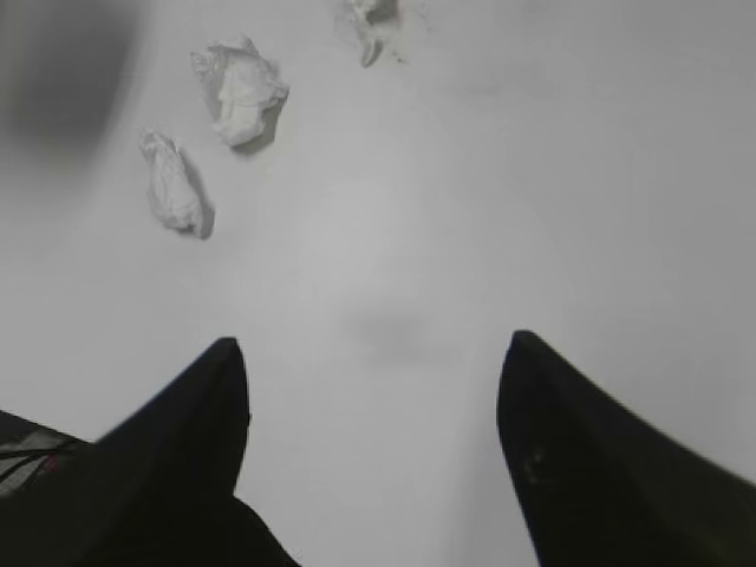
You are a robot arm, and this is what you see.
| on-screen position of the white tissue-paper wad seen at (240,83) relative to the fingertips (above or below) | above |
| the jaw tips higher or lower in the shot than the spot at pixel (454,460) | higher |
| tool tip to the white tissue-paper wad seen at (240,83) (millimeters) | 261 |
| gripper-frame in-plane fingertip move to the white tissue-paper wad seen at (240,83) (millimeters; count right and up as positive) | [-72, 28] |
